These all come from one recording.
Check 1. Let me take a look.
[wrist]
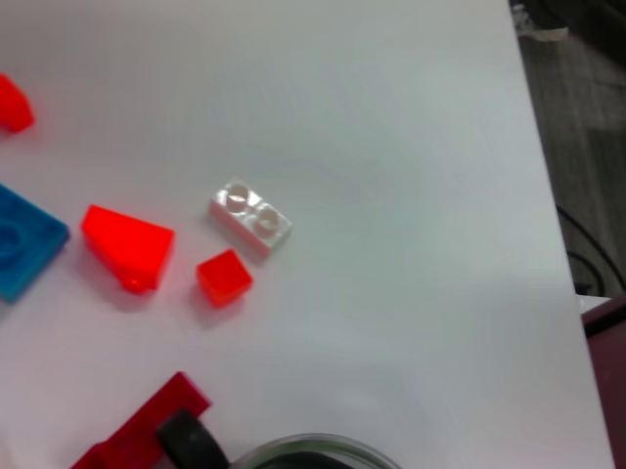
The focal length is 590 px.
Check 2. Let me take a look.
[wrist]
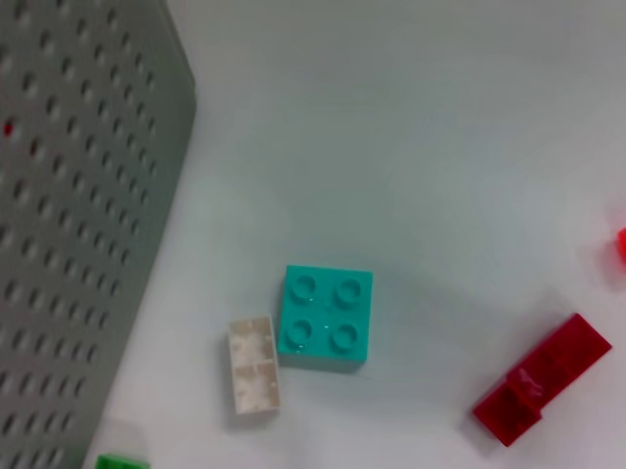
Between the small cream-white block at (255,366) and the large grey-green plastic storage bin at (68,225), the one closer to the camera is the large grey-green plastic storage bin.
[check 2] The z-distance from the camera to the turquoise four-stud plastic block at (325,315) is 20.8 centimetres.
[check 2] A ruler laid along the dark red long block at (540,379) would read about 4.9 centimetres.
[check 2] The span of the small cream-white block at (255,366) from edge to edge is 1.6 centimetres.
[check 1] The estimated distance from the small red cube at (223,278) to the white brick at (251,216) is 3.0 centimetres.
